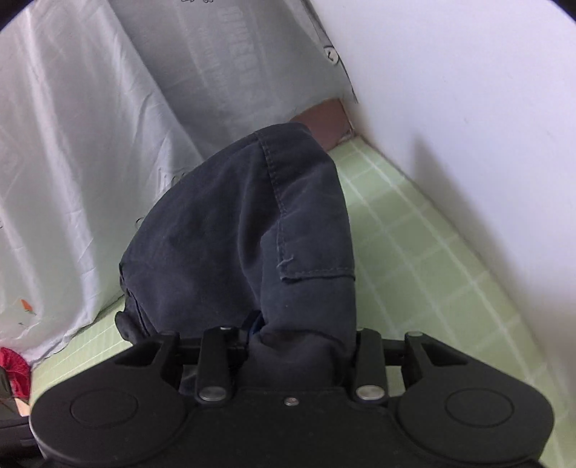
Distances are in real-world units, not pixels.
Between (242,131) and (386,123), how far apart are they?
0.161 m

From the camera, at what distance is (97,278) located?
0.346m

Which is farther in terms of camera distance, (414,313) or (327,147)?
(327,147)

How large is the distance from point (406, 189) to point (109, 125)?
0.318 metres

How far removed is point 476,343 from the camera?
0.505 ft

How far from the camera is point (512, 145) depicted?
12.2cm

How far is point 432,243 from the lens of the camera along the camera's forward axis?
0.216 m

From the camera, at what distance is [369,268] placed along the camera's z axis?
235 mm

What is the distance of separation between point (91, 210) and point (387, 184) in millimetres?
361

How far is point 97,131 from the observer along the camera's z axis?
0.202 m

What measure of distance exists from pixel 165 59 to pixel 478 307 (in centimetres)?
34.5

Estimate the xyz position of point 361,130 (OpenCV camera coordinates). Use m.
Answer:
(0.093, -0.165, 0.338)

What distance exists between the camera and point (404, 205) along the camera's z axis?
253 mm

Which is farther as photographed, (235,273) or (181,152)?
(181,152)

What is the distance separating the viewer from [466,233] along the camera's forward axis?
8.40 inches

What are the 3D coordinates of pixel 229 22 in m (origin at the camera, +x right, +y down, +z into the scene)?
(-0.062, -0.213, 0.179)

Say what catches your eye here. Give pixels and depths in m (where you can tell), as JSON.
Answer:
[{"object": "red cloth", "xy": [14, 371]}, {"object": "white wall", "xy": [468, 126], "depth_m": 0.153}]

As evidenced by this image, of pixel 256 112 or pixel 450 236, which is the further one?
pixel 256 112
